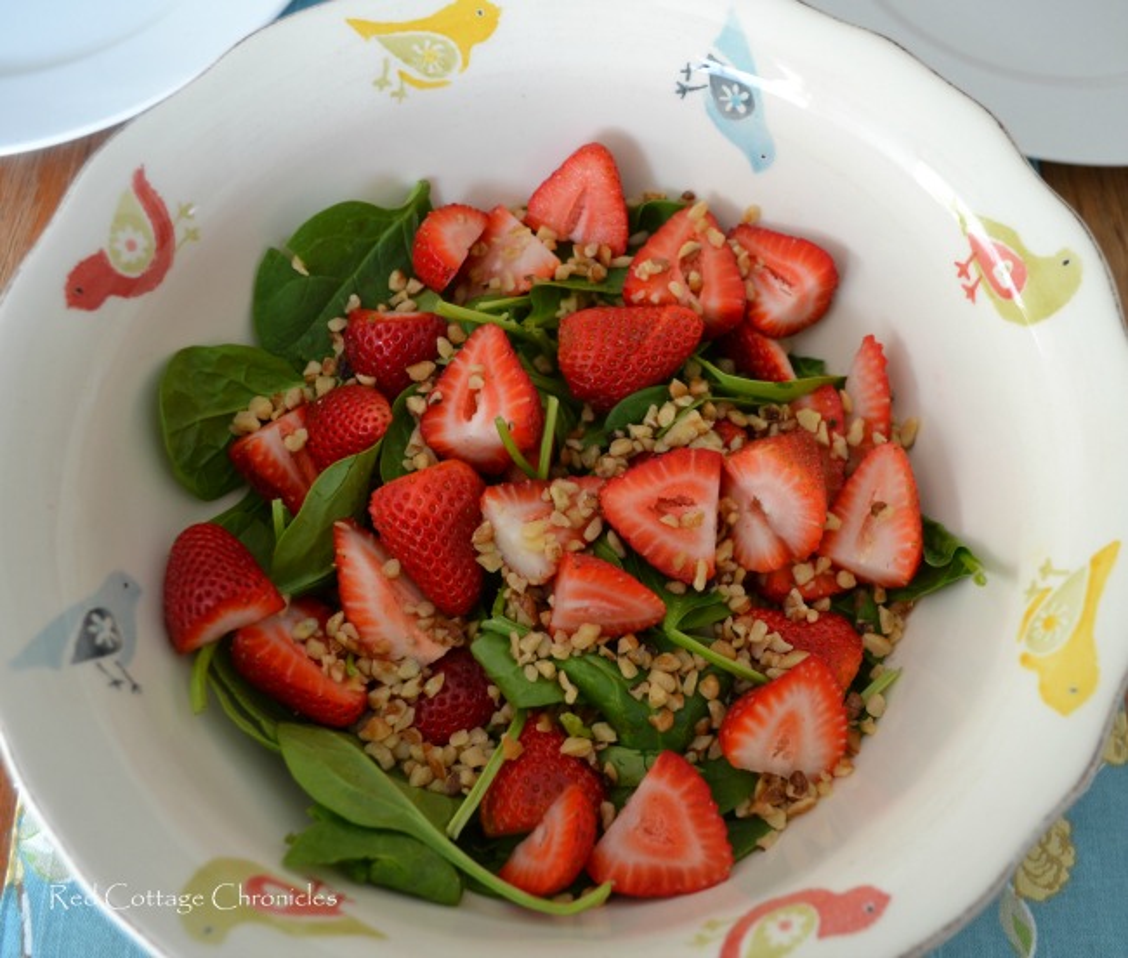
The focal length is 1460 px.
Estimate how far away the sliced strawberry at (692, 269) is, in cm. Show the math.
Edge pixels: (706, 204), (706, 332)
True span ≈ 3.5 cm
Span in pixels = 332 - 204 = 128 px
Distance from the camera = focal length × true span / span in pixels = 1460 × 3.5 / 128 = 39.9 cm
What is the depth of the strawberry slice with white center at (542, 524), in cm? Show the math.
Edge pixels: (481, 526), (598, 526)
True span ≈ 3.0 cm
Span in pixels = 598 - 481 = 117 px
Distance from the camera = focal length × true span / span in pixels = 1460 × 3.0 / 117 = 37.4 cm
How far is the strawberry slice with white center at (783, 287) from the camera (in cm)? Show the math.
Edge pixels: (779, 231), (779, 338)
True span ≈ 3.0 cm
Span in pixels = 338 - 231 = 107 px
Distance from the camera = focal length × true span / span in pixels = 1460 × 3.0 / 107 = 40.9 cm
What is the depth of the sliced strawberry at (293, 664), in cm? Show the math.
Edge pixels: (284, 607), (342, 728)
True span ≈ 3.3 cm
Span in pixels = √((342 - 284)² + (728 - 607)²) = 134 px
Distance from the camera = focal length × true span / span in pixels = 1460 × 3.3 / 134 = 36.0 cm
